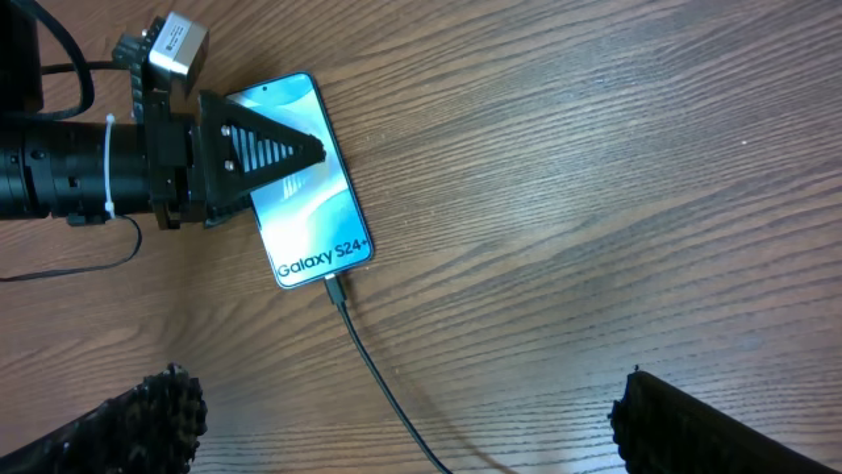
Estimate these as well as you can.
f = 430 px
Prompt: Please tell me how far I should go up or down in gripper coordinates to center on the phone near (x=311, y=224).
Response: 0.058 m down

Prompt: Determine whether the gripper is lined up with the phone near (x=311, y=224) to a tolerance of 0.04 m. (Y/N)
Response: N

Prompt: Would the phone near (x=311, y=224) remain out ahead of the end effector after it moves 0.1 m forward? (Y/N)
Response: Y

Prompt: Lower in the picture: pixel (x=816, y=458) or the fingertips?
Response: pixel (x=816, y=458)

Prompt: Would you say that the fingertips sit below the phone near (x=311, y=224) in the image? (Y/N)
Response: Y

